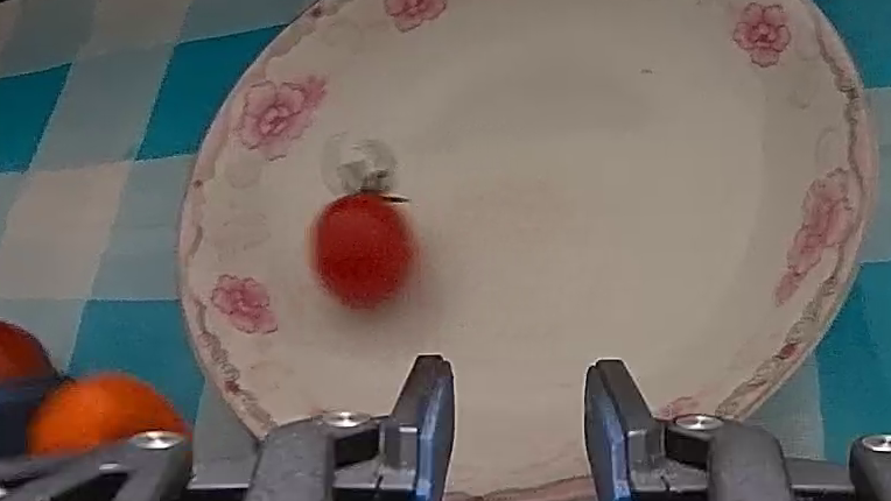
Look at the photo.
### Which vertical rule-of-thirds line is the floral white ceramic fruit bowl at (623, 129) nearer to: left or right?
right

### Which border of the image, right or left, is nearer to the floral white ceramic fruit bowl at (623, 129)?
right

